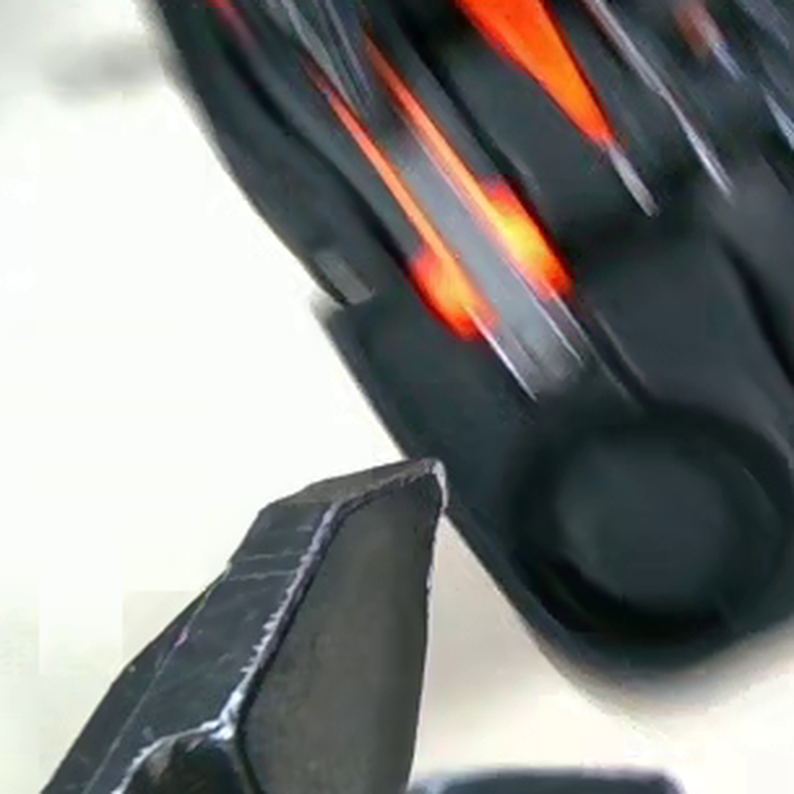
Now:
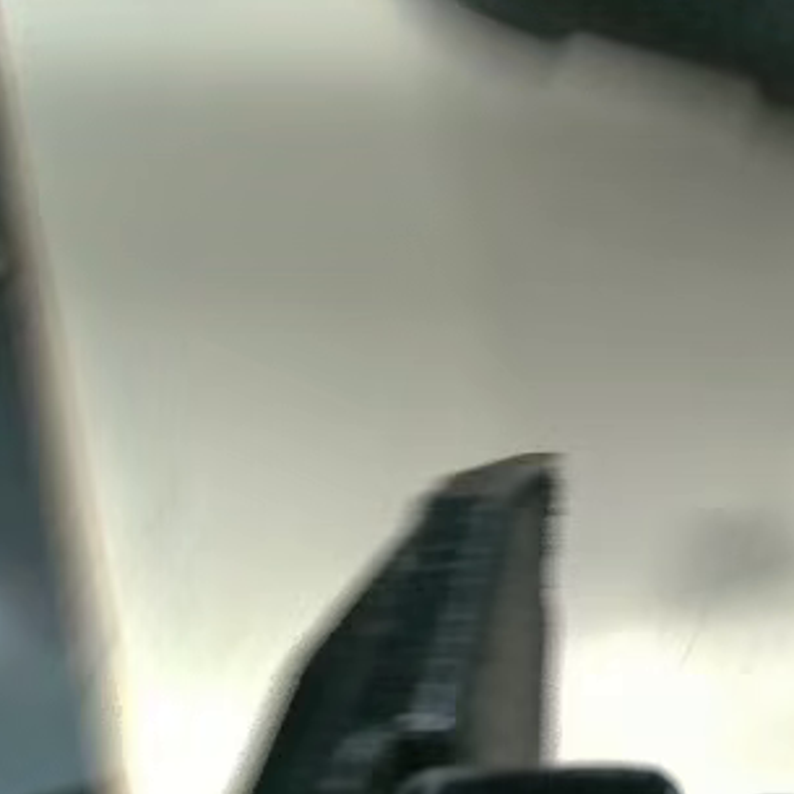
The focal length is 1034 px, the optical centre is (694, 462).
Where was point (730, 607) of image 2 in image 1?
out of view
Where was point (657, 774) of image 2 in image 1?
on the gripper
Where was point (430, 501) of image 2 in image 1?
on the gripper
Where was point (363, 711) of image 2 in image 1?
on the gripper
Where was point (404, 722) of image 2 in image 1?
on the gripper
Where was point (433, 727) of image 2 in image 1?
on the gripper
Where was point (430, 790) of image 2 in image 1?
on the gripper
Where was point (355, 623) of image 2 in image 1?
on the gripper
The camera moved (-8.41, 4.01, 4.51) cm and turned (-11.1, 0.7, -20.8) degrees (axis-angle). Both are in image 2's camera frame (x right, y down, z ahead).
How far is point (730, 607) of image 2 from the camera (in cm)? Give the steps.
Match in image 1: out of view, so can't triangulate
Depth by eye ≈ 12.8 cm
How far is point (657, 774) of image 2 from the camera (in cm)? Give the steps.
Match in image 1: it moves with the camera, so can't triangulate
Depth by eye ≈ 5.9 cm
